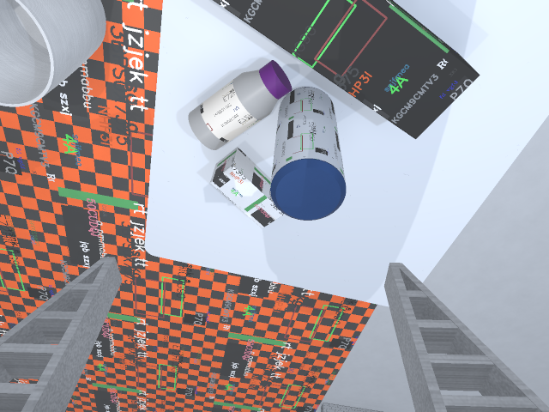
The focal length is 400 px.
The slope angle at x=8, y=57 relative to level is 88°.
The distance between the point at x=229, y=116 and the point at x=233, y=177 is 67mm.
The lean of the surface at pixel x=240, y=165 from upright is 0°.
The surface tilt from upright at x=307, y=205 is 90°.
